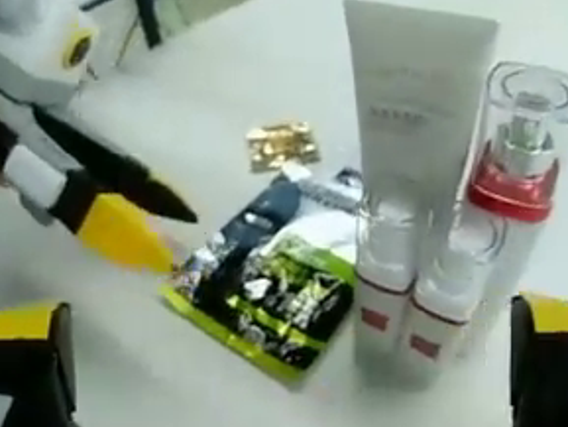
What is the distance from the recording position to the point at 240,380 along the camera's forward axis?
239mm

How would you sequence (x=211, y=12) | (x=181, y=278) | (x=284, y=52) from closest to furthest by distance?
(x=181, y=278)
(x=284, y=52)
(x=211, y=12)

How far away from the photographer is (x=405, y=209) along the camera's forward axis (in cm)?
15.8

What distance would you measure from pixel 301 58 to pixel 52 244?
38.9 cm

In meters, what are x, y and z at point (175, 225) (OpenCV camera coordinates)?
(-0.089, 0.012, 0.338)

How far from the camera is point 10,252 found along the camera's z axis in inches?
12.95

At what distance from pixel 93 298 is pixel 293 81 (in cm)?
34.0

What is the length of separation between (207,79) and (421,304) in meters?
0.440

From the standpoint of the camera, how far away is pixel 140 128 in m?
0.453

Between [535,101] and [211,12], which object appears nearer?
[535,101]

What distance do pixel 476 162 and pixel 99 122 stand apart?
452 mm

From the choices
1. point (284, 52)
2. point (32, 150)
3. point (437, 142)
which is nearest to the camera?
point (437, 142)

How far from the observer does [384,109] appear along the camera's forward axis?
0.163 meters

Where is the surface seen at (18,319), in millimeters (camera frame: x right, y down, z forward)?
(-70, 32, 94)

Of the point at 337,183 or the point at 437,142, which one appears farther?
the point at 337,183

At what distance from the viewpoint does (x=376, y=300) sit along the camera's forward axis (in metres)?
0.187

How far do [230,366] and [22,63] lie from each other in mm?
212

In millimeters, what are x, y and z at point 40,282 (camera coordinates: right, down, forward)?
(-201, 67, 304)

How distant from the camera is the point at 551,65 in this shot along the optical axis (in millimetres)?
446

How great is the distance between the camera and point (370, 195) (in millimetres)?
196

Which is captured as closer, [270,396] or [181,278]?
[270,396]

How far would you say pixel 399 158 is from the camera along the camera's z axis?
17.1cm

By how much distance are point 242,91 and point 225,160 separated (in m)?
0.132
